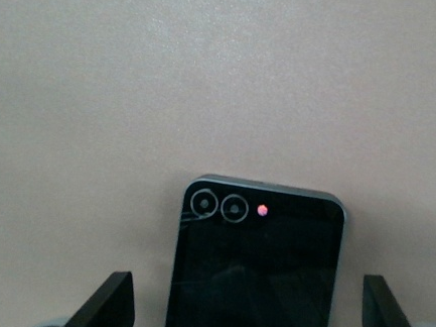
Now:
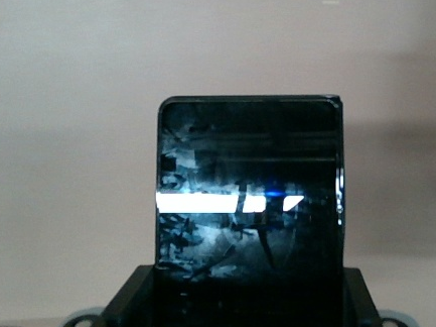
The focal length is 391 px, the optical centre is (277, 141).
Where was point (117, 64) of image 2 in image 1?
out of view
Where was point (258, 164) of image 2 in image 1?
moved
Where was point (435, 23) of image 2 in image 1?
out of view
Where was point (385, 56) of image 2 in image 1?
out of view
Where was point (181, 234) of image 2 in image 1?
moved
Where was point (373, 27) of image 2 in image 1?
out of view
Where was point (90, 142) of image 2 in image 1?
[334, 171]
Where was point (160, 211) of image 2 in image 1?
moved
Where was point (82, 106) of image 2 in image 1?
[351, 94]
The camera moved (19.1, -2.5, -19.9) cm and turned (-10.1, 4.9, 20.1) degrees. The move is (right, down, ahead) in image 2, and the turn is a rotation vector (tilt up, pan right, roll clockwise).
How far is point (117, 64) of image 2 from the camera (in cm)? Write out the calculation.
Match in image 1: out of view, so can't triangulate
Depth by eye ≈ 36.6 cm
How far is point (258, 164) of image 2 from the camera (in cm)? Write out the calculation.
Match in image 1: it moved, so can't triangulate
Depth by eye ≈ 15.1 cm
